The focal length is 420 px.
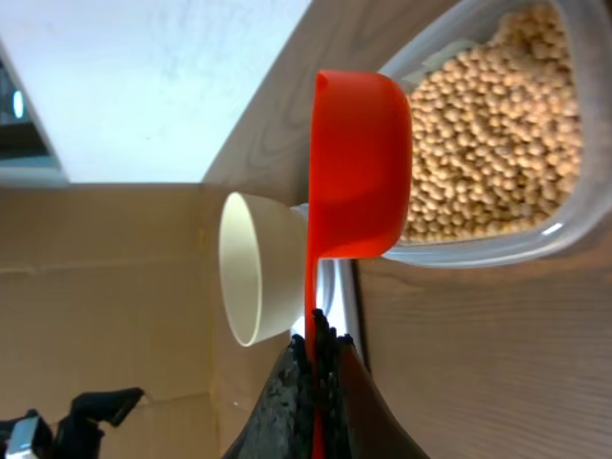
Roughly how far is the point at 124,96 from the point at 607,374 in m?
0.720

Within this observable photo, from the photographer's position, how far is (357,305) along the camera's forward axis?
16.82 inches

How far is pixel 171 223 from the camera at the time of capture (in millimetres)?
1203

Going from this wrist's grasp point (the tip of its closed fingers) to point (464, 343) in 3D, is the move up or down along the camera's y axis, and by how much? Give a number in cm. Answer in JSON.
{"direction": "down", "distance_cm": 4.7}

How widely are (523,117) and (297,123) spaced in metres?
0.385

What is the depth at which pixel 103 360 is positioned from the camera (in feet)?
3.575

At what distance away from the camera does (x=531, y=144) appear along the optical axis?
19.0cm

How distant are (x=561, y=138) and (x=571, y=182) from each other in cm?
2.1

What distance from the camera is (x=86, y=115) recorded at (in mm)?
735

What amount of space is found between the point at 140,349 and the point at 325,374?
1176 millimetres

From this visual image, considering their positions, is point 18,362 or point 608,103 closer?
point 608,103

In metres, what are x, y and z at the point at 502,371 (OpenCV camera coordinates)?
(0.127, 0.091, 0.265)

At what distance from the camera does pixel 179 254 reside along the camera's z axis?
1197 millimetres

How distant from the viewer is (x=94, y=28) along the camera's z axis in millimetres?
506

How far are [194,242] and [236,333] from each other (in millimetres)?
782

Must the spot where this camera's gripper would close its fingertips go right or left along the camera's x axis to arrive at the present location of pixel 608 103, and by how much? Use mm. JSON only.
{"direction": "right", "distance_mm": 103}

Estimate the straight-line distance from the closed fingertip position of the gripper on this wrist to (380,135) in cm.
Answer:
6.3

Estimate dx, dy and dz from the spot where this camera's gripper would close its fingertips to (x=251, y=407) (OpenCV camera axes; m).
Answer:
(-0.107, 0.319, 0.728)

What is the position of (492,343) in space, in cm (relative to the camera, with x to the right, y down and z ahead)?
(12.3, 7.5, 27.1)

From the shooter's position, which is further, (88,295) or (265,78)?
(88,295)

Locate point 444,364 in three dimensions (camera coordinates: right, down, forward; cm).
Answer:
(10.5, 10.2, 31.4)

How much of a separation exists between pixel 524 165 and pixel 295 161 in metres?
0.391

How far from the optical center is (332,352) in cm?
8.4

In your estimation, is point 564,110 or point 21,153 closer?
point 564,110

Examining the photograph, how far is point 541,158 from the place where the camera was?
18.6cm

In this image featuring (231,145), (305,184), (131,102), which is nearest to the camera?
(305,184)

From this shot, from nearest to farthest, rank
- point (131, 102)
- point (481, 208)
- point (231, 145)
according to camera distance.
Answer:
point (481, 208)
point (131, 102)
point (231, 145)
